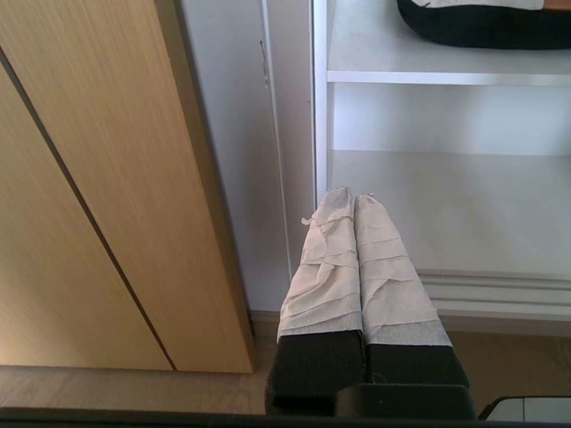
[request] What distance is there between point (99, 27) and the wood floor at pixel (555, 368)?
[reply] That's roughly 32.8 inches.
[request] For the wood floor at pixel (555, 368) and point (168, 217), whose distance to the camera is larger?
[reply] Farther: the wood floor at pixel (555, 368)
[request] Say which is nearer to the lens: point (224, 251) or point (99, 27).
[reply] The closer one is point (99, 27).
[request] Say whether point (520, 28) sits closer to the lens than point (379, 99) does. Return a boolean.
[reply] True
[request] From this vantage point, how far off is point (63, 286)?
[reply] Point (63, 286) sits about 25.6 inches away.
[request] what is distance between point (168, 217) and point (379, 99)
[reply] 27.0 inches
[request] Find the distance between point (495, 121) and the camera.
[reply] It's 39.1 inches away.
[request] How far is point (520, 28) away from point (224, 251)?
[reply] 22.5 inches or so.
